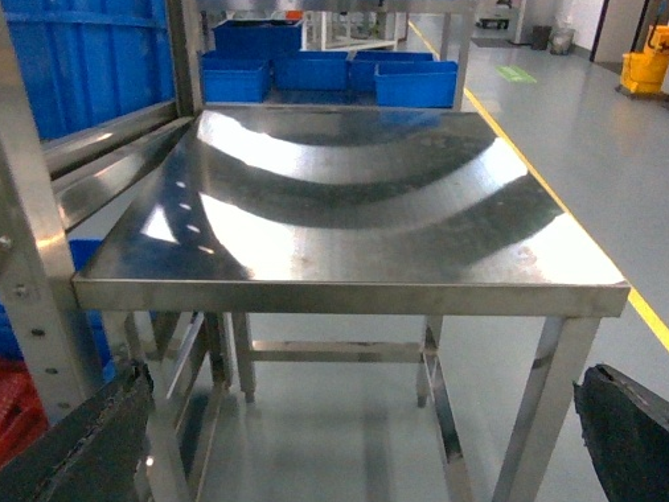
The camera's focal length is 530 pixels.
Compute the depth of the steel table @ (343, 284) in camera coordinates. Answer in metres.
About 0.514m.

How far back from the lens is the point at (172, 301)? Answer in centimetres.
About 51.7cm.

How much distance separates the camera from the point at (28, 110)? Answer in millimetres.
Roughly 419mm from the viewpoint.

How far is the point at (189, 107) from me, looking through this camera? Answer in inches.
40.0in from the camera.

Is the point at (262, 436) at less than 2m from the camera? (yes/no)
Yes

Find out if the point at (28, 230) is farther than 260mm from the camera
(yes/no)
Yes

